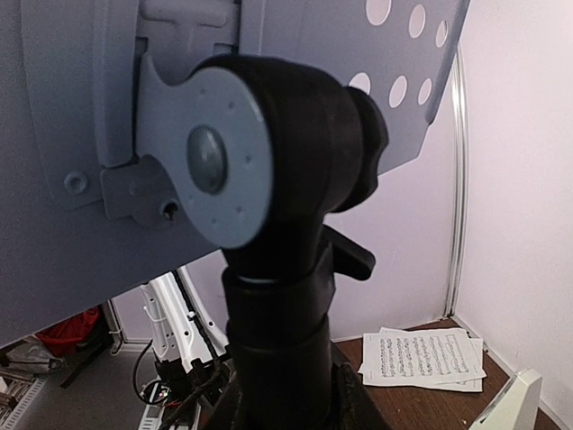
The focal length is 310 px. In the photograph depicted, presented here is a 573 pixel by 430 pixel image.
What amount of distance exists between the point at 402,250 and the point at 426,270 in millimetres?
115

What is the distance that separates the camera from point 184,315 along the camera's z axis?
349 millimetres

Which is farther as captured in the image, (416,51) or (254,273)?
(416,51)

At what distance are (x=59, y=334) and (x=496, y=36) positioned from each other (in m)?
1.35

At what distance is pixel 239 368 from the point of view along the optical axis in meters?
0.06

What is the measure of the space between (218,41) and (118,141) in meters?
0.04

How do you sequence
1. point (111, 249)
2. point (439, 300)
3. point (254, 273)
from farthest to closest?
point (439, 300)
point (111, 249)
point (254, 273)

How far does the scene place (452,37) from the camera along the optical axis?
173mm

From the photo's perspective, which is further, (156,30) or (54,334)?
(54,334)

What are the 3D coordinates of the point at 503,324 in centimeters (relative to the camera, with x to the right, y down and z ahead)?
(54.1, 27.4, 59.8)

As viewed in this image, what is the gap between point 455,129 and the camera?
72.8cm

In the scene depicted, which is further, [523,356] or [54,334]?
[54,334]

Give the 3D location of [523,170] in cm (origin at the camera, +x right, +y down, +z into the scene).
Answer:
(52.0, -9.6, 52.5)

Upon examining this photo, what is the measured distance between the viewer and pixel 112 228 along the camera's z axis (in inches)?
3.23

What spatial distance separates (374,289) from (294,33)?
0.80 metres

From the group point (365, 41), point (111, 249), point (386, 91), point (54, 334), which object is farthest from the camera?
point (54, 334)

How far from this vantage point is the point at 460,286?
0.80 metres

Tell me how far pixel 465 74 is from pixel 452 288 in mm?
626

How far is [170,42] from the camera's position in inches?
2.55

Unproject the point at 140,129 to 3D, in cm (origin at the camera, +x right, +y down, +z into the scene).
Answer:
(-3.7, -2.2, 6.9)

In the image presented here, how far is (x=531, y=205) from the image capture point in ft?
1.68

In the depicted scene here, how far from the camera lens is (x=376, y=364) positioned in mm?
657

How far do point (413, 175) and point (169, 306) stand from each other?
25.75 inches
